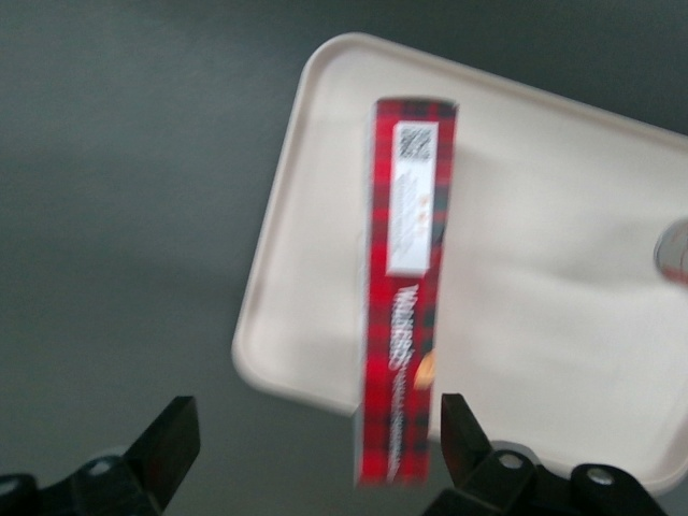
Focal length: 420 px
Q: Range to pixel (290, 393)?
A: Pixel (290, 393) appears at a camera distance of 34.2 cm.
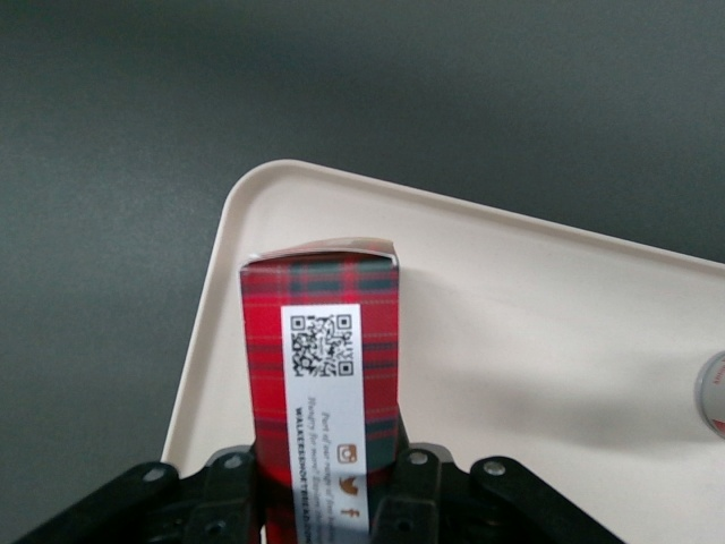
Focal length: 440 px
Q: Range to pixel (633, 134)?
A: Pixel (633, 134) appears at a camera distance of 26.2 cm.
